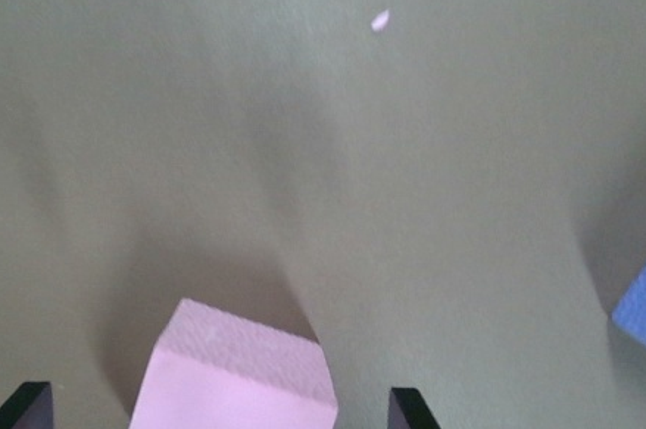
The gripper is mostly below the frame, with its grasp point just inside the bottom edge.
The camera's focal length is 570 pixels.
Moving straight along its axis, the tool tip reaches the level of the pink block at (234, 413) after 0.3 in.
